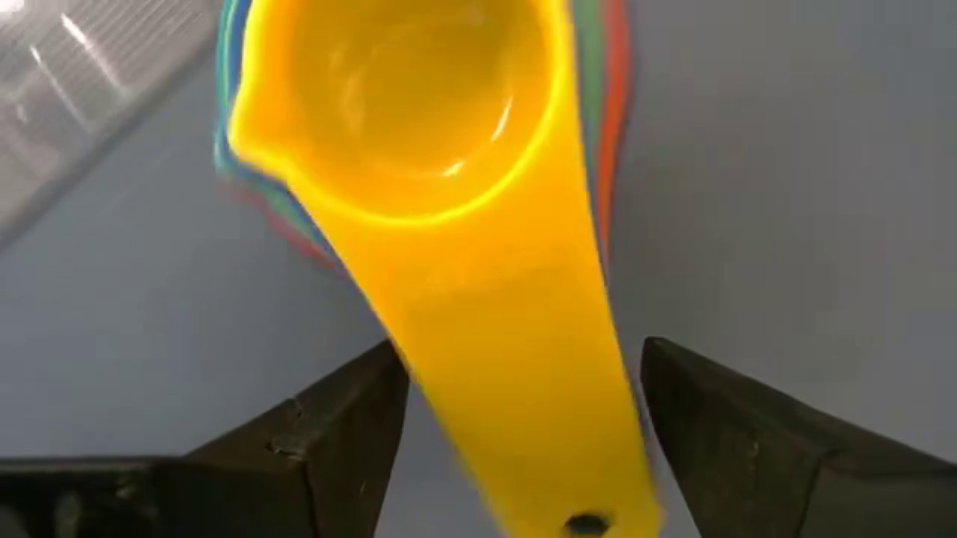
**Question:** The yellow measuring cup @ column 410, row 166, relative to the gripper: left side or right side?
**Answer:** left

